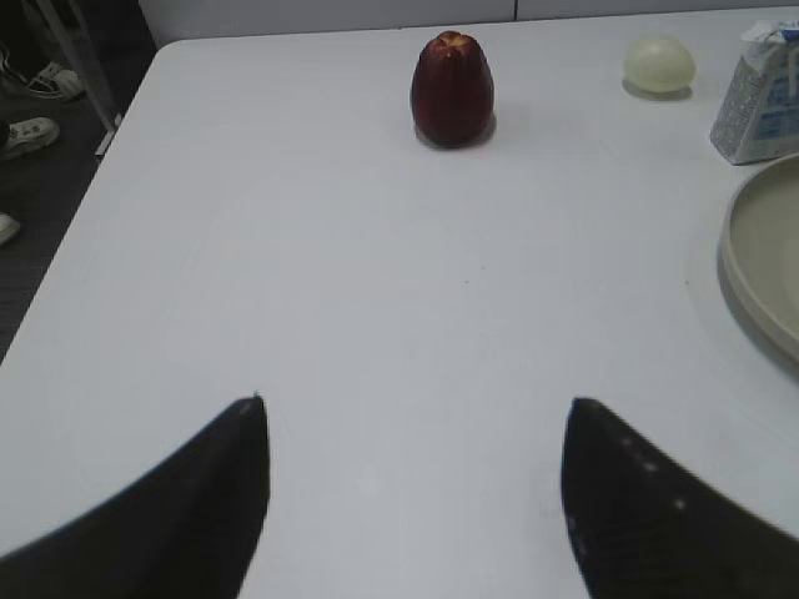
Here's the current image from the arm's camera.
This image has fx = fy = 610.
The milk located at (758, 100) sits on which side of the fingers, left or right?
I'd say right.
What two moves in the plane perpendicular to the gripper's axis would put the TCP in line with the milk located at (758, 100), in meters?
The gripper should go 0.234 m to the right and 0.039 m up.
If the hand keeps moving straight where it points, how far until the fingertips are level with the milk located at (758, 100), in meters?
Still 0.330 m.
